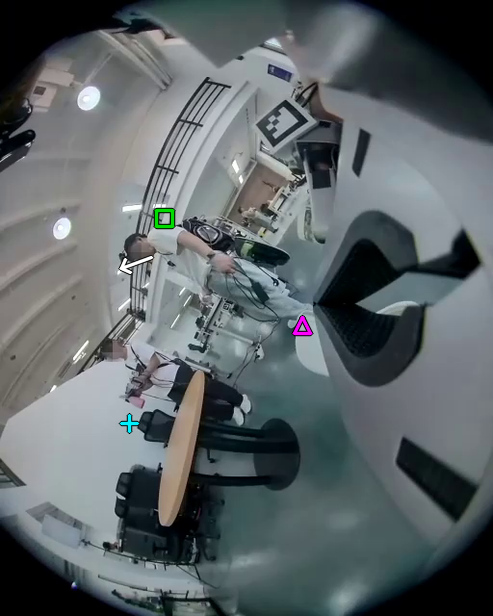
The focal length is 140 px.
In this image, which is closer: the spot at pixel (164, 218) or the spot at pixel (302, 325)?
The spot at pixel (302, 325)
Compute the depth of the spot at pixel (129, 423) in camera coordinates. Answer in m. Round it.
Roughly 1.6 m
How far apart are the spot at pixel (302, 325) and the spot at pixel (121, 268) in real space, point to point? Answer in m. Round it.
Roughly 7.5 m
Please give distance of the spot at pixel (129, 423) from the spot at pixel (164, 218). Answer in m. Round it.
Roughly 4.1 m
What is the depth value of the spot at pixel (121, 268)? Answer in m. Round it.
Roughly 5.1 m
